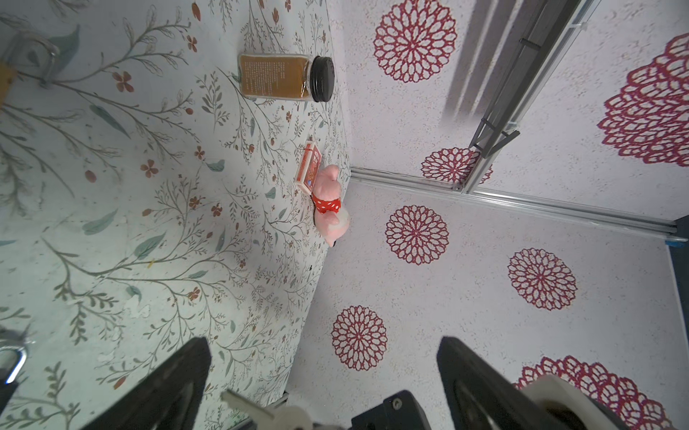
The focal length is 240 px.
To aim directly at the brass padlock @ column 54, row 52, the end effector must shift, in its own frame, up.
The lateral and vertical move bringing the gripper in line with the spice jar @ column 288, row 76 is 3.5 cm left and 9.4 cm up.
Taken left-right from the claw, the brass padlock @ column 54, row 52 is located 15.8 cm left.
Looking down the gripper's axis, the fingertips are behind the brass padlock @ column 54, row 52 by 10.9 cm.
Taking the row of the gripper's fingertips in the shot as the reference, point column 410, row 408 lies below it.
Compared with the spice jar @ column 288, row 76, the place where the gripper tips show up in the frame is lower.
